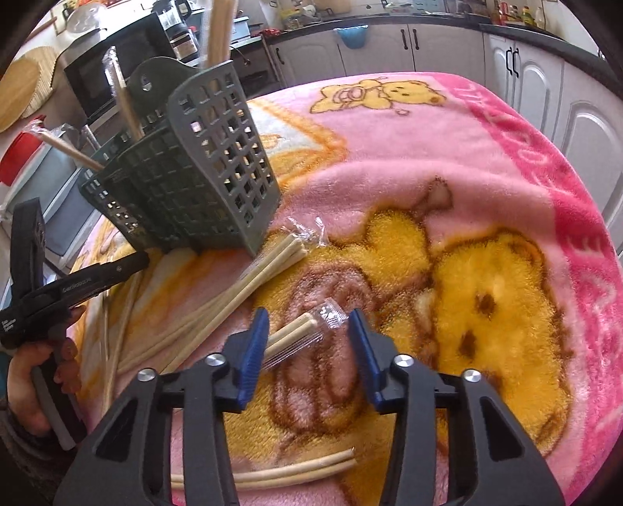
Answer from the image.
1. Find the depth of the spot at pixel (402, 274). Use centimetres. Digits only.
12.8
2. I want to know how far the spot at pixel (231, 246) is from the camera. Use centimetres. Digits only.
17.1
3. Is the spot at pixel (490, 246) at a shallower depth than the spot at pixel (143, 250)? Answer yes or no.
yes
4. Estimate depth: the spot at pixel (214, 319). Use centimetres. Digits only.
13.9
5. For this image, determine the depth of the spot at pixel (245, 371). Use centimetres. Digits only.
7.2
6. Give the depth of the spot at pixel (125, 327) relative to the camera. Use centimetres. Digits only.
16.2
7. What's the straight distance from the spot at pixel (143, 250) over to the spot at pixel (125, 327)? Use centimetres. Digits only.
9.5
